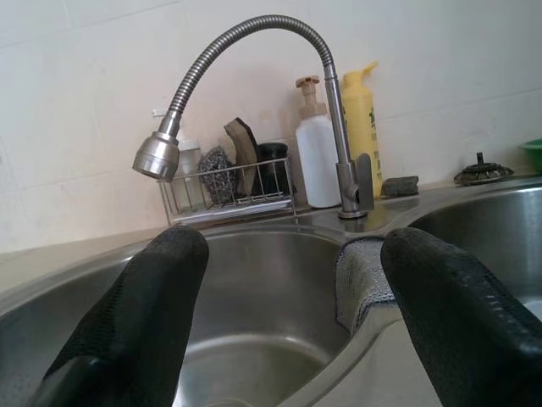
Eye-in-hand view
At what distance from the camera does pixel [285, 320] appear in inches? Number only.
18
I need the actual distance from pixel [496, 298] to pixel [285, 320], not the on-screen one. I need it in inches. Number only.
17
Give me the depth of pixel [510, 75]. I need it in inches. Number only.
20
